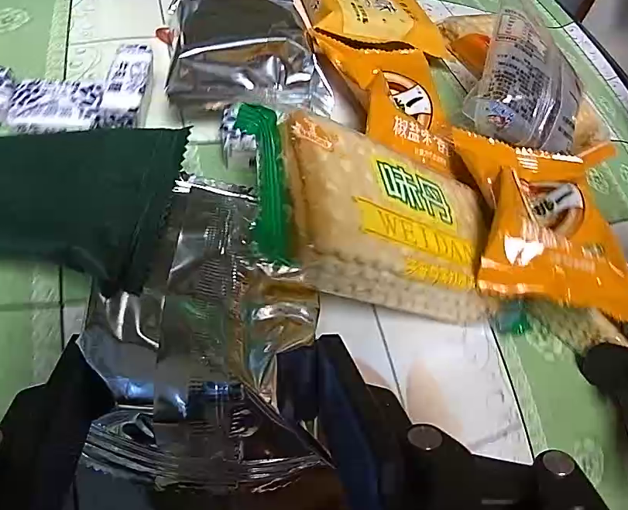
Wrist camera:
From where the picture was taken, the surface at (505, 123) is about 18.6 cm away.
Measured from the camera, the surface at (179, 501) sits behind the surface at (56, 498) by 3.8 cm.
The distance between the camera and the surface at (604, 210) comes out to 23.3 cm.
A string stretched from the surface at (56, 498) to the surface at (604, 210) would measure 27.4 cm.
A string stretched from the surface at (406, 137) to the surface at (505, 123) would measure 5.0 cm.
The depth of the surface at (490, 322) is 16.8 cm.
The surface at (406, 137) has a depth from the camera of 17.4 cm.
